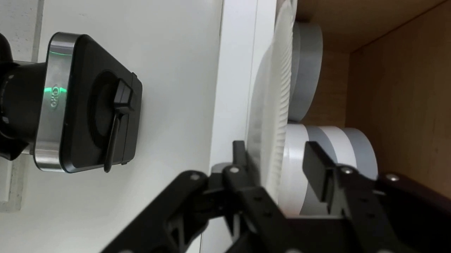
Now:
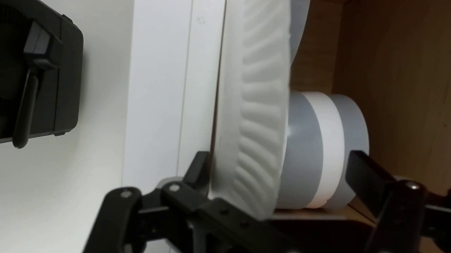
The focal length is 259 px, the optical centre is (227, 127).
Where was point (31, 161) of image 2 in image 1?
[94, 188]
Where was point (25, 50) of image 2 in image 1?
[115, 101]
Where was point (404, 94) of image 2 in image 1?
[403, 126]
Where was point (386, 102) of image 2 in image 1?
[390, 132]
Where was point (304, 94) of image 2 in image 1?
[321, 128]
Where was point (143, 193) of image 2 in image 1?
on the gripper
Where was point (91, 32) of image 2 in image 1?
[147, 83]
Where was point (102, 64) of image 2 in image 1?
[154, 107]
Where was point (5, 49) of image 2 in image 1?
[105, 101]
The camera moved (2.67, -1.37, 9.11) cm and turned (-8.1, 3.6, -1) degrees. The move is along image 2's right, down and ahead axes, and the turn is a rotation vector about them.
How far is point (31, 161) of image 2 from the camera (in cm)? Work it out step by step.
Match in image 1: (94, 188)
Lens distortion: small
Without the rotation = (94, 188) rotated by (8.1, -3.6, 1) degrees = (75, 149)
Parallax in x = 75 - 31 = 44 px
Pixels from centre = 75 - 227 = -152 px
Depth = (focal length * move right - pixels from centre * move ahead) / parallax = (259 * 2.67 - (-152) * 9.11) / 44 = (691.53 - (-1384.72)) / 44 = 2076.25 / 44 = 47.2 cm
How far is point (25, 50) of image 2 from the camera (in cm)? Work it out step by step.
Match in image 1: (115, 101)
Lens distortion: small
Without the rotation = (115, 101) rotated by (8.1, -3.6, 1) degrees = (93, 60)
Parallax in x = 93 - 25 = 68 px
Pixels from centre = 93 - 227 = -134 px
Depth = (focal length * move right - pixels from centre * move ahead) / parallax = (259 * 2.67 - (-134) * 9.11) / 68 = (691.53 - (-1220.74)) / 68 = 1912.27 / 68 = 28.1 cm
